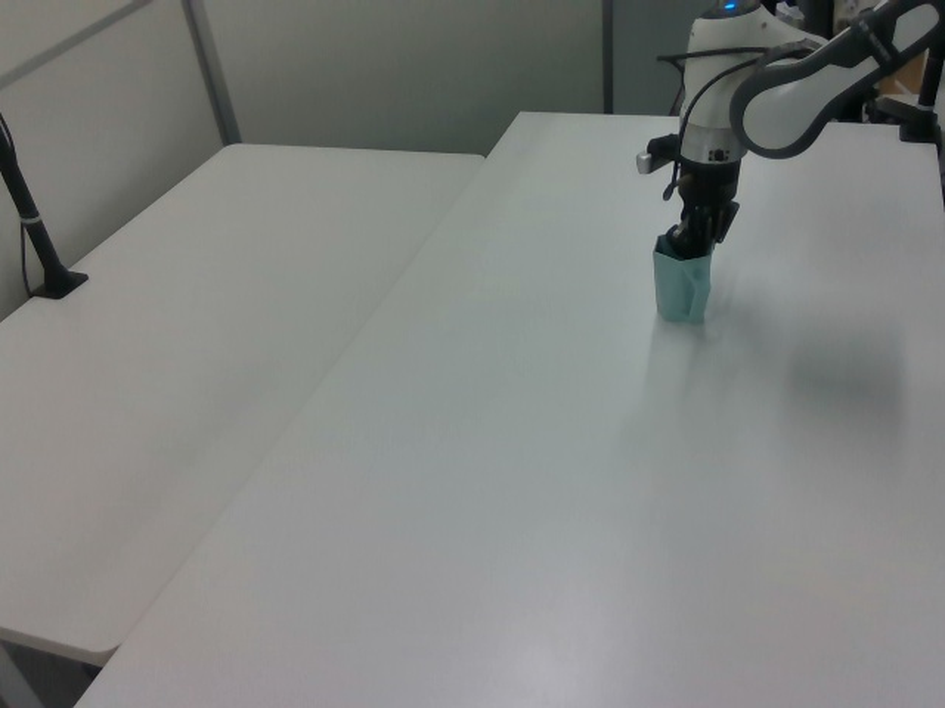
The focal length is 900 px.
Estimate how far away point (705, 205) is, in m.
1.175
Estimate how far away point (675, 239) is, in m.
1.194
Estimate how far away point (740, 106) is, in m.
0.984
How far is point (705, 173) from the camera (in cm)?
113.3
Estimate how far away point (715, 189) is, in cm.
114.3
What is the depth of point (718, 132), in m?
1.089
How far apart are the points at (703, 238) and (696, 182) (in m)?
0.088
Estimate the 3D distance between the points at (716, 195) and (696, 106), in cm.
12.0
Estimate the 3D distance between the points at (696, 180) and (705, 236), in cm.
8.7
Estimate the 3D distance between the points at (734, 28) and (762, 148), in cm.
14.6
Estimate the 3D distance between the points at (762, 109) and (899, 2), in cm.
15.9
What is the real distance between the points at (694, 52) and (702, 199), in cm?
18.8
